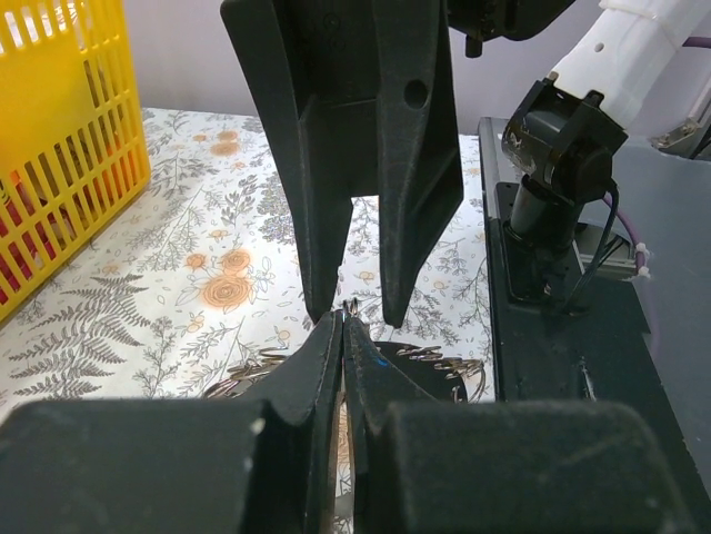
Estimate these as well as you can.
Let me check the distance from the spot at pixel (613,147) to the spot at pixel (523,206). (Unit: meters)
0.089 meters

What's the camera's distance to the spot at pixel (350,215) (meters)?
0.199 meters

What's the camera's distance to the spot at pixel (567,187) (meters)?
0.361 meters

Depth of the spot at pixel (390,21) from the viewer (meters)?
0.136 meters

Estimate depth: the spot at pixel (20,315). (Unit: meters)
0.370 meters

Find the distance between the spot at pixel (374,316) and the camera. (Unit: meters)
0.373 meters

If you measured straight from the spot at pixel (350,215) to the spot at pixel (374,316) with a ruler, what would you get (meters)?
0.187 meters

